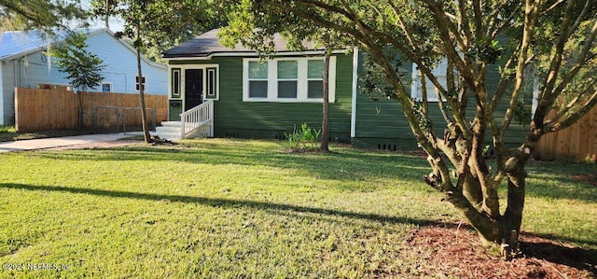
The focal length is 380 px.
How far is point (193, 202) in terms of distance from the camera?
4.72m

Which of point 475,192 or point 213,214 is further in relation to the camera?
point 213,214

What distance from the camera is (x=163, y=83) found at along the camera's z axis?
25.1 metres

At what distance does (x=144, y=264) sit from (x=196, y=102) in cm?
1200

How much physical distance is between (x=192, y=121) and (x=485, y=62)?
11.9 m

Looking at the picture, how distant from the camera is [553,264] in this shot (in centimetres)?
302

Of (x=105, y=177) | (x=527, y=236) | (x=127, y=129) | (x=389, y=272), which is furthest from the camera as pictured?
(x=127, y=129)

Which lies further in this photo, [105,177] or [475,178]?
[105,177]

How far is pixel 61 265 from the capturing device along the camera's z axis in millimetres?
2918

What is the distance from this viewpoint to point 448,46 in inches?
105

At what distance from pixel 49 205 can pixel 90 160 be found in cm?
364

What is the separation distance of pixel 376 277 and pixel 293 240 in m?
0.93

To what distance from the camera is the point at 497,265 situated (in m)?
3.00

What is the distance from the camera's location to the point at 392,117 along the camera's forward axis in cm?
1118

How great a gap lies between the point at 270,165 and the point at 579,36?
530 centimetres

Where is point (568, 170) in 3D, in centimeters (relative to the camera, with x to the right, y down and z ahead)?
(567, 65, 807)

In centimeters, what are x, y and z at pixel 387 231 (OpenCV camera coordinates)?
(89, 92, 384)

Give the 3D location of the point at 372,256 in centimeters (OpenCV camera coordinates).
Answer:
(63, 98, 324)

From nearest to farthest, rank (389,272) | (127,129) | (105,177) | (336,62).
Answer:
1. (389,272)
2. (105,177)
3. (336,62)
4. (127,129)

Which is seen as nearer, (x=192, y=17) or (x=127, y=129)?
(x=192, y=17)

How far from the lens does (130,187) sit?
5.51 m

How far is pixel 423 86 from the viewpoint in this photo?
344cm

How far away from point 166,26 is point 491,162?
7727 mm
